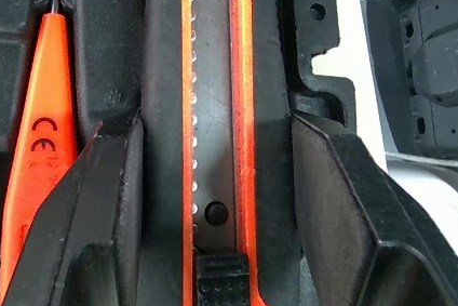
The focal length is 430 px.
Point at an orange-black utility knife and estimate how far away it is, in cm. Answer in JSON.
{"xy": [207, 111], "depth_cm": 10.8}
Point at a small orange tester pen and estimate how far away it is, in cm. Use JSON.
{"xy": [41, 154], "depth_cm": 9.6}
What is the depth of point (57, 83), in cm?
10.1
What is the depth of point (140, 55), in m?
0.104
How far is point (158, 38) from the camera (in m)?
0.106
